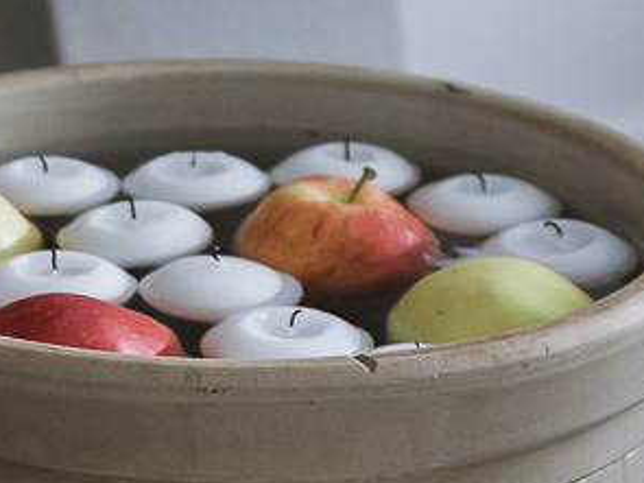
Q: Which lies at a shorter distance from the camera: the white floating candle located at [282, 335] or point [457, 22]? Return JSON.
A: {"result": "white floating candle located at [282, 335]"}
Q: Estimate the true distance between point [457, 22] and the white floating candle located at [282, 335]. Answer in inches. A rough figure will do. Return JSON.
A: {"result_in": 25}
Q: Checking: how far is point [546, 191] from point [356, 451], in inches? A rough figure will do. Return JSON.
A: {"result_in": 9}
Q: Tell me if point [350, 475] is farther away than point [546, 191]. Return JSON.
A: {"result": false}
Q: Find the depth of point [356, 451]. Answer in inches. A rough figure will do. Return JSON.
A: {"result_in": 38}
